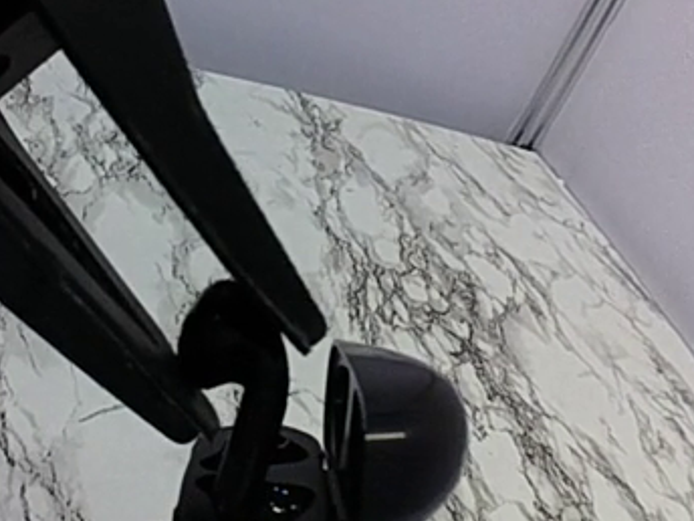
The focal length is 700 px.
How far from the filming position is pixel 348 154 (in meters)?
0.652

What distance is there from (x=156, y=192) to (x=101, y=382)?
1.371ft

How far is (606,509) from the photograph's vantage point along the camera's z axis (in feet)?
1.420

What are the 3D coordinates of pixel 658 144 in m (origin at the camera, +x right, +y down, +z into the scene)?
(0.374, -0.129, 0.767)

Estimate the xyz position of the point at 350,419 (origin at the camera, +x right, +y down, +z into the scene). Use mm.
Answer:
(1, 20, 85)

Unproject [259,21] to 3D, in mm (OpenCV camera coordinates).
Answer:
(-92, -260, 722)

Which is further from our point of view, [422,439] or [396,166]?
[396,166]

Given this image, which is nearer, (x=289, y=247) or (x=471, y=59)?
(x=289, y=247)

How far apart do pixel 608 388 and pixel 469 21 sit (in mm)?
482

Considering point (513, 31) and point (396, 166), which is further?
point (513, 31)

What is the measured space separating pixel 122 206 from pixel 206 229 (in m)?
0.395

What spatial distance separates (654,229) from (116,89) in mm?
793

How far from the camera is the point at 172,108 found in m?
0.075

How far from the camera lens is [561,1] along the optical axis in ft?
2.757

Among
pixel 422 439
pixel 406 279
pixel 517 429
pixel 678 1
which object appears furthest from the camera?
pixel 678 1

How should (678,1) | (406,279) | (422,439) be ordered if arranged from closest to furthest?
(422,439)
(406,279)
(678,1)

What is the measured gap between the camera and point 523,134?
95.4 centimetres

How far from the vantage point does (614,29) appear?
2.743 feet

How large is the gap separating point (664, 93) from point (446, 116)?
0.288 meters

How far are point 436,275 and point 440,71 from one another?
384 mm

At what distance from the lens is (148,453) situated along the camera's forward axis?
0.320 meters

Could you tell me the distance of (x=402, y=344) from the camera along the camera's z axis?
474mm

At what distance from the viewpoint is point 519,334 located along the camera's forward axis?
548 mm
